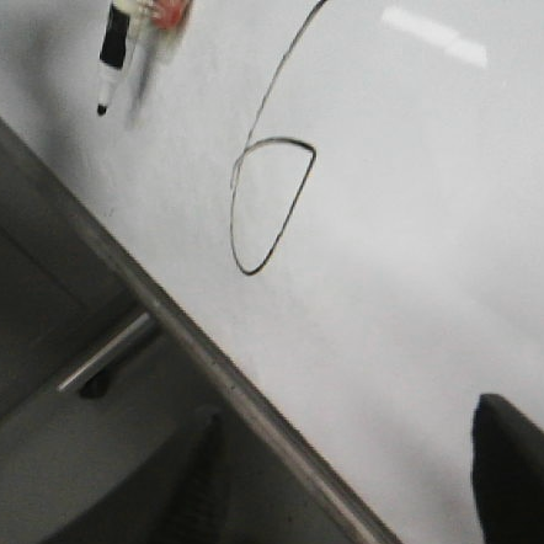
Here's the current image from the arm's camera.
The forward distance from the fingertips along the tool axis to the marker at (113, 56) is 10.1 inches.
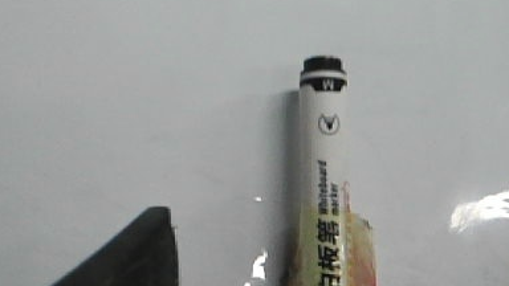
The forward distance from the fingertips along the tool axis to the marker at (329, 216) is 2.5 inches.
